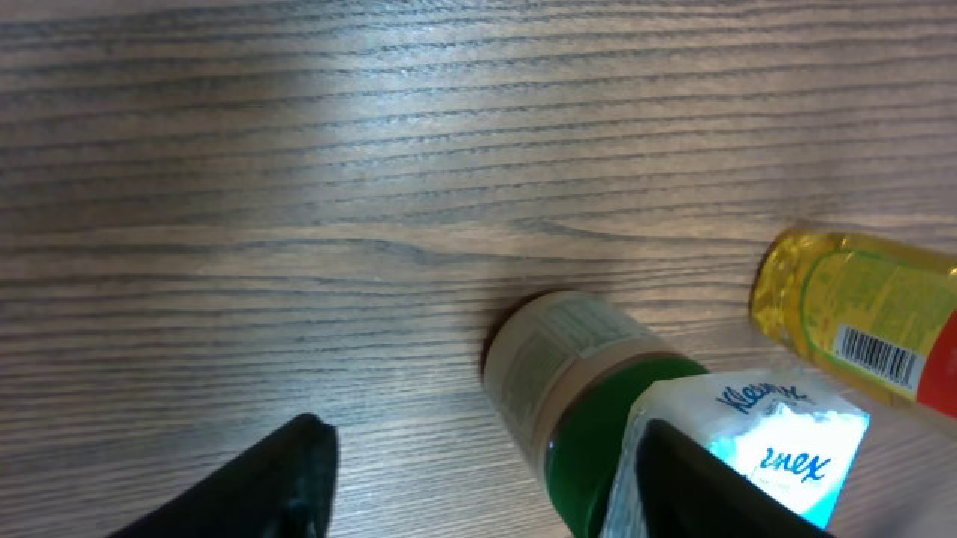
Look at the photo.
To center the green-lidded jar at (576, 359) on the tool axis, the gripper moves 3.2cm right and 2.4cm down.
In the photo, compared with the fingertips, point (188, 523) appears lower.
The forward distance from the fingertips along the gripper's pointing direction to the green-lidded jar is 5.9cm.
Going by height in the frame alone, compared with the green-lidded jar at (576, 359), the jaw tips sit lower.
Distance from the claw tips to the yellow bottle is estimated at 19.0cm.
